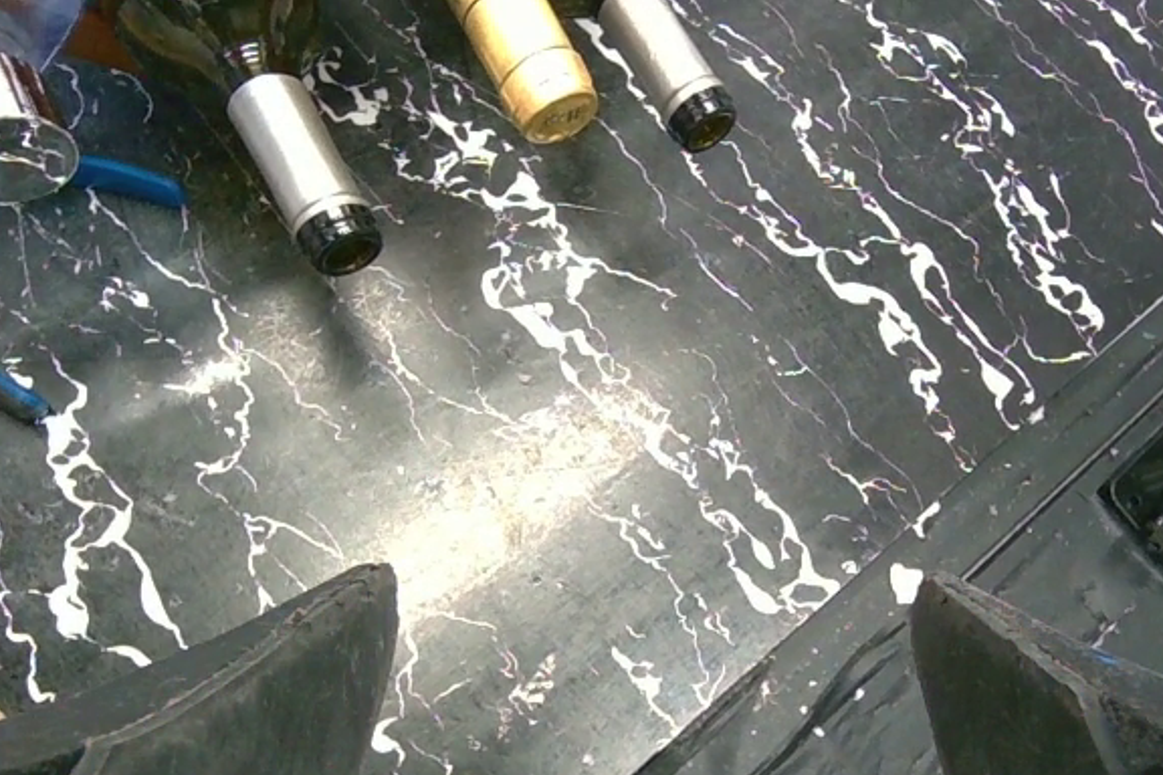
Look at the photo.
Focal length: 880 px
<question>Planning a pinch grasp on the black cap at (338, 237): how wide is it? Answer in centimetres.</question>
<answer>Approximately 2.6 cm.</answer>
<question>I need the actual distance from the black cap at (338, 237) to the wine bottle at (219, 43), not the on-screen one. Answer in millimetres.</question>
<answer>Approximately 86 mm.</answer>
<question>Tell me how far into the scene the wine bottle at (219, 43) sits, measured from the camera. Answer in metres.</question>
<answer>Approximately 0.306 m.</answer>
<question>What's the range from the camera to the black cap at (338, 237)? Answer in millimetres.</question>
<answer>Approximately 298 mm.</answer>
